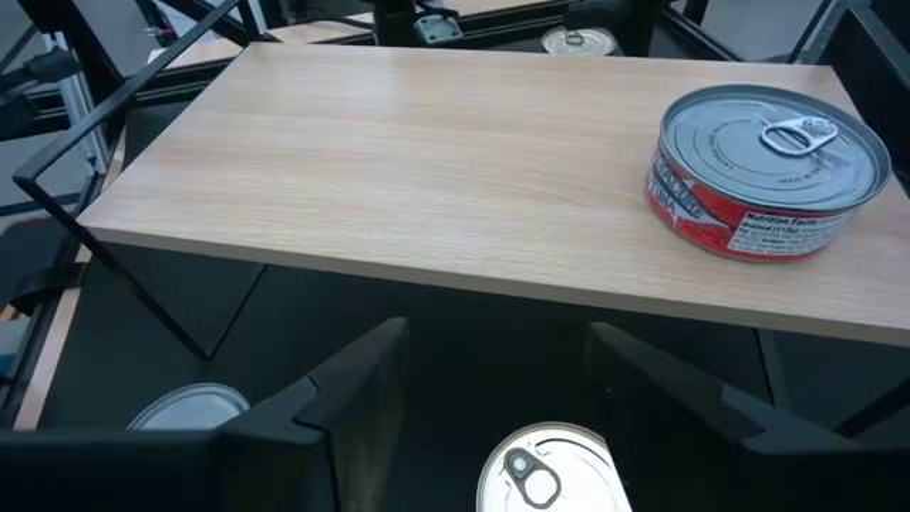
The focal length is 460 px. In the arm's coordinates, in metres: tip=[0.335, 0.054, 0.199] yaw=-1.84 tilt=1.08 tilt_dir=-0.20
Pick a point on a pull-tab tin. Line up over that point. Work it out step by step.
Pull-tab tin: at (548, 477)
Spot straight below the gripper: (510, 430)
Error right in the picture ≈ 0.017 m
Error up in the picture ≈ 0.014 m (measured in the arm's xy plane; from this camera angle, the point appears below the landing spot)
Picture right, in the arm's axes = (cos(yaw), sin(yaw)) = (cos(-1.84), sin(-1.84)) = (-0.266, -0.964)
Picture up, in the arm's axes = (-sin(yaw), cos(yaw)) = (0.964, -0.266)
Move = error right · picture right + error up · picture up = 0.017 · (-0.266, -0.964) + 0.014 · (0.964, -0.266) = (0.009, -0.020) m
Goal = tip + move = (0.335, 0.054) + (0.009, -0.020) = (0.344, 0.034) m
Distance to move = √(0.009² + (-0.020)²) = 0.022 m
Lined up before moving (within 0.02 m)? 0.022 ≥ 0.02, so no
